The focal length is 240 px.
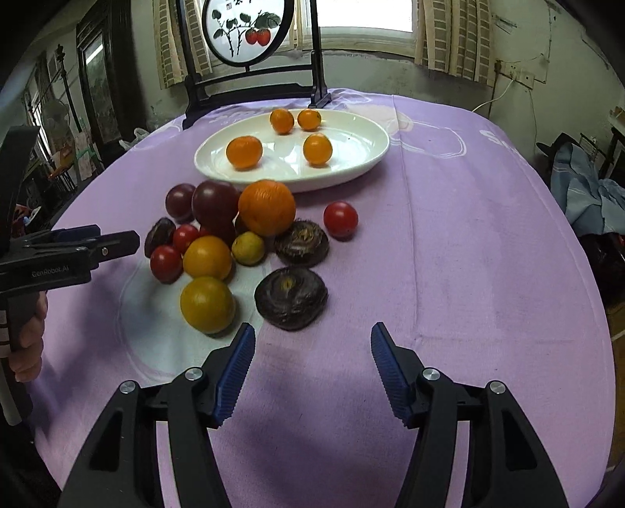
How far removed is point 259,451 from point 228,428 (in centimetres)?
2.3

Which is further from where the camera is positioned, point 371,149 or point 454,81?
point 454,81

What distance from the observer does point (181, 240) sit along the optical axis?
0.610 ft

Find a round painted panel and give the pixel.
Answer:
[250,27]

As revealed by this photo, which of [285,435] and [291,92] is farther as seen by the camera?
[291,92]

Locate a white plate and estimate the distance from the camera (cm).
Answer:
[363,164], 21.3 cm

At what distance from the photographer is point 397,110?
1.300 ft

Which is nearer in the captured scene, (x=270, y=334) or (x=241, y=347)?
(x=241, y=347)

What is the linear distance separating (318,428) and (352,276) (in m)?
0.11

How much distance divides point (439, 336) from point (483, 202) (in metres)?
0.18

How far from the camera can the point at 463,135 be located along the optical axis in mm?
331

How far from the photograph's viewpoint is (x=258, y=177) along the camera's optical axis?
0.856 feet

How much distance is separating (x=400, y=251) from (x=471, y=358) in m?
0.10

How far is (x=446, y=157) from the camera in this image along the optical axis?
0.28 metres

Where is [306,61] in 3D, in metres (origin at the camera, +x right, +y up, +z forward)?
(-0.035, 0.939, 0.805)

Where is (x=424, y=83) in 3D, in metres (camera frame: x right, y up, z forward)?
(0.484, 0.801, 0.748)

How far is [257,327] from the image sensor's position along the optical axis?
157mm

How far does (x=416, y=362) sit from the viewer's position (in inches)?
3.26

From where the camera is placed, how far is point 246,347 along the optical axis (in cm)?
10.2
